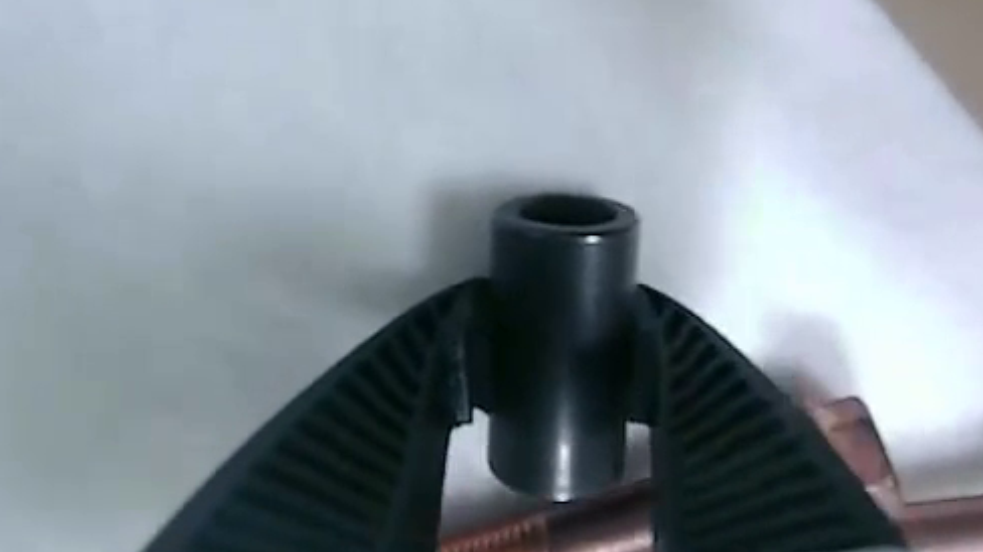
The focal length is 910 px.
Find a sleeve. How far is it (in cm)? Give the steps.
Pixel: (563, 369)
Opposite edges: (561, 501), (571, 194)
Size in the image = sqrt((571 - 561)^2 + (501 - 194)^2) = 307 px
Physical size: about 4.3 cm
Depth = focal length * physical size / size in the image = 910 * 4.3 / 307 = 12.7 cm
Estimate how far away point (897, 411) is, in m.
0.14
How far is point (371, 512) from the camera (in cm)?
8.9
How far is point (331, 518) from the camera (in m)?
0.09
